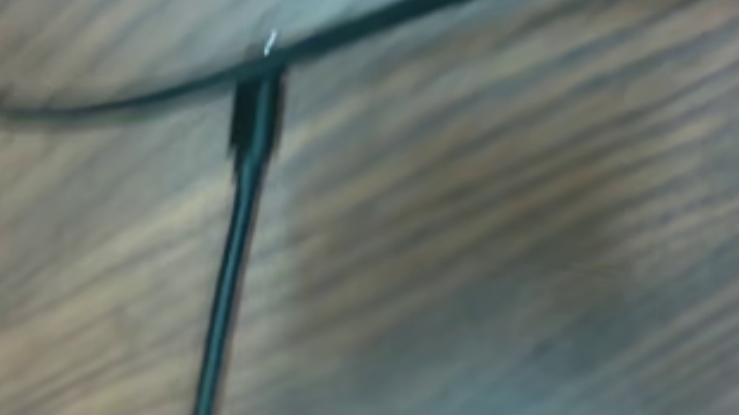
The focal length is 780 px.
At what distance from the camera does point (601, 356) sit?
0.611ft

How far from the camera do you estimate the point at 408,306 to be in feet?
0.616

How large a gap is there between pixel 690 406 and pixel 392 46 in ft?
0.360

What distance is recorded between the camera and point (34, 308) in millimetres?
195

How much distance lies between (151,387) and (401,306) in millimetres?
69

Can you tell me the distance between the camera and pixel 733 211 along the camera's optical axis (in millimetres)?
179

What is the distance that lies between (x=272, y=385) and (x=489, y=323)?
0.056 m

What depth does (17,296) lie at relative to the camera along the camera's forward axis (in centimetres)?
19.5

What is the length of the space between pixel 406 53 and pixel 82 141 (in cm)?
8.2

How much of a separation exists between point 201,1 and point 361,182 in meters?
0.056

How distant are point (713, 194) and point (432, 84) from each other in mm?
67

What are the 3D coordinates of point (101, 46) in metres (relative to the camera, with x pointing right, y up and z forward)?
(-0.065, 0.039, 0.183)

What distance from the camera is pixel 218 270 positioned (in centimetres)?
19.0

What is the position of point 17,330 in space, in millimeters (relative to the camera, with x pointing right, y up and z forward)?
(-93, -32, 197)

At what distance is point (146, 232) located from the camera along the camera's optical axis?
19.0cm

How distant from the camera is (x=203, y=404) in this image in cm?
19.6

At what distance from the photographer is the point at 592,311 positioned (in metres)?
0.185

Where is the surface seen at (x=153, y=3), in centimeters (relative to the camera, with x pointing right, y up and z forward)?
(-5.1, 4.8, 18.0)
